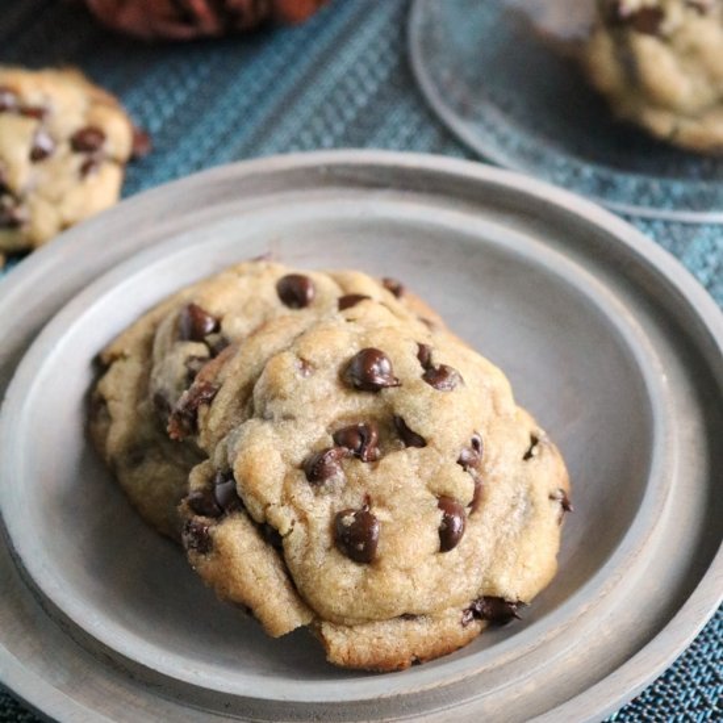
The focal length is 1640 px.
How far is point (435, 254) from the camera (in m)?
0.40
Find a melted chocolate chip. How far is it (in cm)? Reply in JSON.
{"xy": [189, 409], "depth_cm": 33.7}
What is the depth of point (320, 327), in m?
0.34
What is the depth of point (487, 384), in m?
0.34
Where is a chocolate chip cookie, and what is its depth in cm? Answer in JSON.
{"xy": [371, 485], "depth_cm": 32.3}
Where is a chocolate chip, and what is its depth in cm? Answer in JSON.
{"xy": [356, 534], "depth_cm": 31.5}
